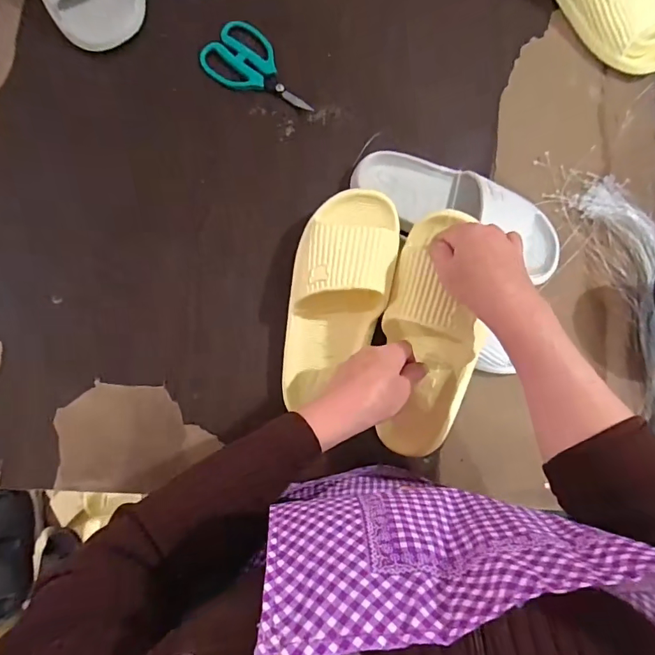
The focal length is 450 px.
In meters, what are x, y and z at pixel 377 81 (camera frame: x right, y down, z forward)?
(0.063, -0.308, 0.564)

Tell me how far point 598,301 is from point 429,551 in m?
0.474

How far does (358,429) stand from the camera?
15.50 inches

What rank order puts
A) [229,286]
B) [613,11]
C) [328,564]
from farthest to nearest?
1. [613,11]
2. [229,286]
3. [328,564]

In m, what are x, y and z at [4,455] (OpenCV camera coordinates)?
(-0.351, 0.138, 0.488)

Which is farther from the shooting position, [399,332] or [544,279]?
[544,279]

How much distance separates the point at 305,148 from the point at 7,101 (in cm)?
35.1

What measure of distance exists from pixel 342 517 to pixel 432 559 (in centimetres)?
5.3

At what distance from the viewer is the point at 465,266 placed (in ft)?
1.285

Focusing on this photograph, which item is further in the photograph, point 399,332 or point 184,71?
point 184,71

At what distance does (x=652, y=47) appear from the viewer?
59.2cm

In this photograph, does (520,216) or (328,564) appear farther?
(520,216)

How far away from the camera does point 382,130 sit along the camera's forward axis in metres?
0.572

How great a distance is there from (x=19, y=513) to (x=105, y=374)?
2.770 ft

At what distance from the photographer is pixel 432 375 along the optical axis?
0.491 m

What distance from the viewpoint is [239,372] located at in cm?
52.8

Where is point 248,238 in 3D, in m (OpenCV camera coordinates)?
(-0.095, -0.107, 0.543)

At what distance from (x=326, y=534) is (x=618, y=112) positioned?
2.207 feet

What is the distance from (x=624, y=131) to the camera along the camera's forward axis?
0.604m

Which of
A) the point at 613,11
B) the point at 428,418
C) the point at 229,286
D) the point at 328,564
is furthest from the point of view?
the point at 613,11

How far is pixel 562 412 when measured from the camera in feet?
1.141

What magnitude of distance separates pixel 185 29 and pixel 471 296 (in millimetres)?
488

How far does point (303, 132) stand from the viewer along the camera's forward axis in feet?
1.862
